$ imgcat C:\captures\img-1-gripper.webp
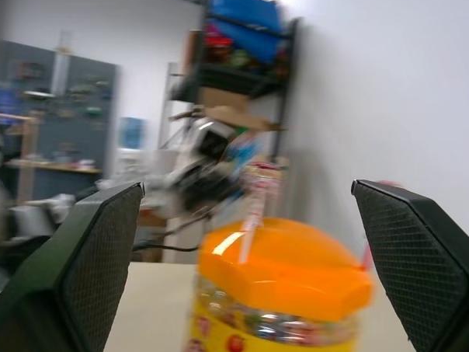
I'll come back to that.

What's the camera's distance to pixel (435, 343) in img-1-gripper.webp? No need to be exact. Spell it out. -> six centimetres
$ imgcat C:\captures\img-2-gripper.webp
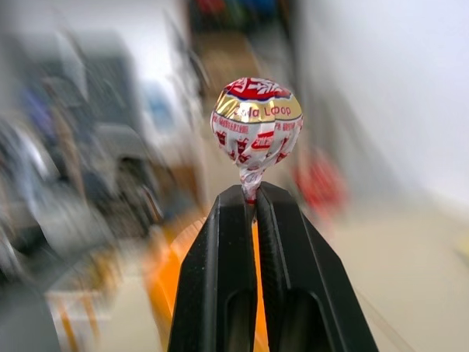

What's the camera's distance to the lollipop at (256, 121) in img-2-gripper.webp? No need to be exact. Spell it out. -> nine centimetres
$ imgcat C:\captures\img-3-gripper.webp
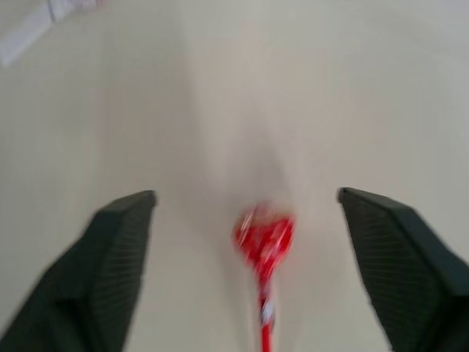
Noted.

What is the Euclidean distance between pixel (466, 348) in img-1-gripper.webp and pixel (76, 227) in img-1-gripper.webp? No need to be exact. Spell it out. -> eight centimetres
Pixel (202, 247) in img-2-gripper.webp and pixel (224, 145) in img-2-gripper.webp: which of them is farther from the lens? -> pixel (224, 145) in img-2-gripper.webp
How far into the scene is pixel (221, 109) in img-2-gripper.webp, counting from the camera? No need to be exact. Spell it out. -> nine centimetres
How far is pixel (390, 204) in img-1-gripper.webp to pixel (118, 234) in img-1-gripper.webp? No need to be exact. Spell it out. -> seven centimetres
